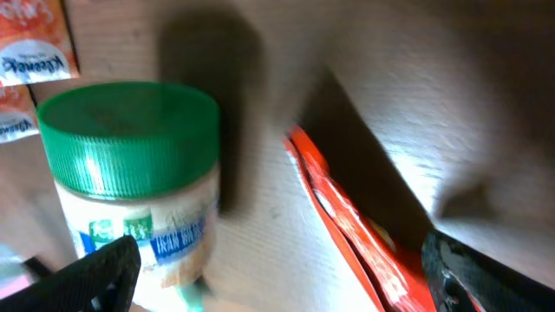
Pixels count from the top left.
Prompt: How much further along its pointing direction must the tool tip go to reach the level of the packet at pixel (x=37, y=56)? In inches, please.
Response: 4.2 inches.

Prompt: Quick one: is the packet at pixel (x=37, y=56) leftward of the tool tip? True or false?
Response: True.

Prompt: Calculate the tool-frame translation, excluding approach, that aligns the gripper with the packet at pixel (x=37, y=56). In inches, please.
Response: Left: 5.7 inches and up: 2.2 inches.

